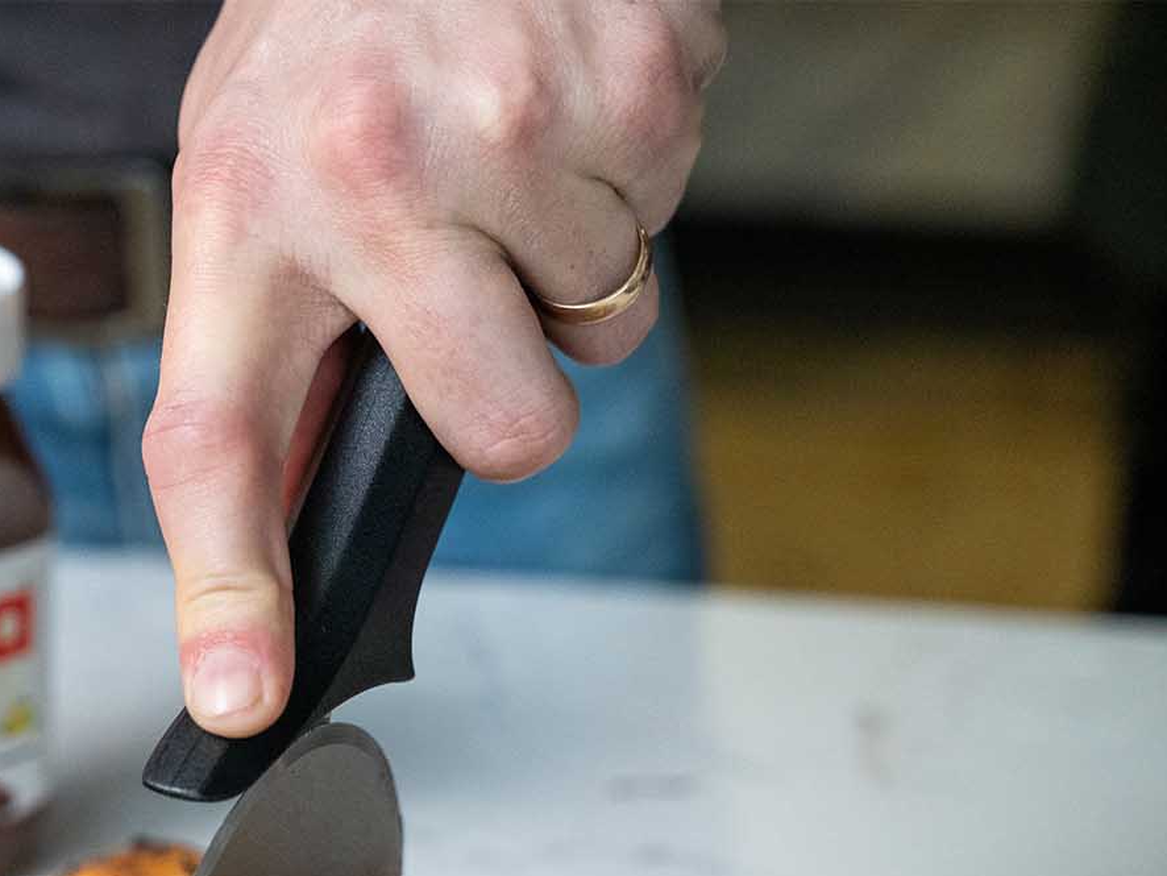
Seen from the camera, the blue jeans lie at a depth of 39 in.
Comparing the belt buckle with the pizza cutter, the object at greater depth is the belt buckle.
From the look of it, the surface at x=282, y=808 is 26 in from the camera.
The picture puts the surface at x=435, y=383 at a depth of 25 in.
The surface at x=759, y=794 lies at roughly 36 in from the camera.
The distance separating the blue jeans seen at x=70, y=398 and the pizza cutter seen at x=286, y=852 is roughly 14 in.
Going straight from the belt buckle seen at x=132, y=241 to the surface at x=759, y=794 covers 9 in.
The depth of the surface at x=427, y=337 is 25 in.
